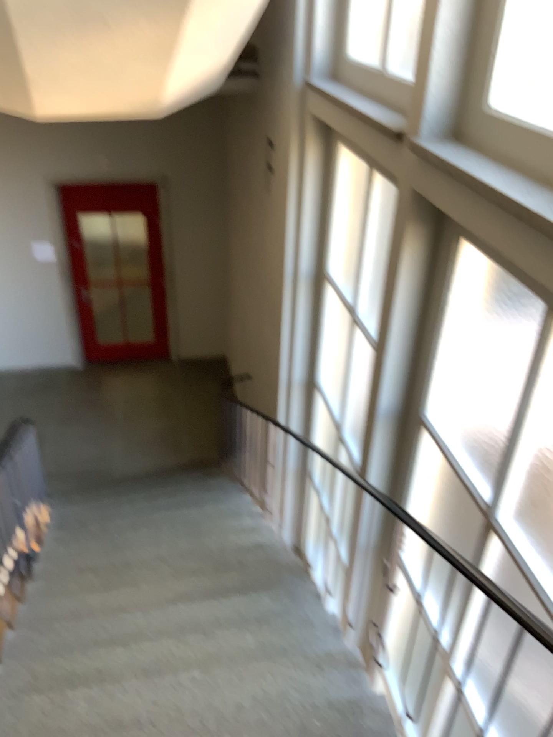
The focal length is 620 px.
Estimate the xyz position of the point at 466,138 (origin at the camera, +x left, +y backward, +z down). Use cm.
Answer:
(-68, -221, -80)

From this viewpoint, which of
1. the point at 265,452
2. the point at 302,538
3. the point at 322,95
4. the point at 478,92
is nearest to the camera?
the point at 478,92

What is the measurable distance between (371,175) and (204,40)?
3.65ft

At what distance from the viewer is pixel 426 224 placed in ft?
7.94

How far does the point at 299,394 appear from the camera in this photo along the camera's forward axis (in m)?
4.91

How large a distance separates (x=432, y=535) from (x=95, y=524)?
2.84m

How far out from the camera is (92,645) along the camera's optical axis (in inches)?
116

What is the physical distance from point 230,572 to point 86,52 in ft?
9.49

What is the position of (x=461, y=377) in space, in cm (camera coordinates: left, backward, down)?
(-80, -266, 7)

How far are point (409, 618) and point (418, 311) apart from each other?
1352 mm

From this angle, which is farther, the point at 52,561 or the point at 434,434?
the point at 52,561

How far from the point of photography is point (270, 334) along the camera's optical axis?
16.3ft

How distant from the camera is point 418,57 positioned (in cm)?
224

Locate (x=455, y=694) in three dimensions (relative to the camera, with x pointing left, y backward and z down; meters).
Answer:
(-0.68, -2.34, 1.26)

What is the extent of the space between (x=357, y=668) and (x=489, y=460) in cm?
104

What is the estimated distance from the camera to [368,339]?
11.5ft

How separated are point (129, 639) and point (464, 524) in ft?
5.48

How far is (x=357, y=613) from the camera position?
11.2 ft

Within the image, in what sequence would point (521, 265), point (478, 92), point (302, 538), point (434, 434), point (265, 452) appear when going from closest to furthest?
1. point (521, 265)
2. point (478, 92)
3. point (434, 434)
4. point (302, 538)
5. point (265, 452)

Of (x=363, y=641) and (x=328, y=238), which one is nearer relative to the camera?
(x=363, y=641)

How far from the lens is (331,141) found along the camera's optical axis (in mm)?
3771

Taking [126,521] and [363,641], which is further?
[126,521]

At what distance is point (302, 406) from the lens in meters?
4.94
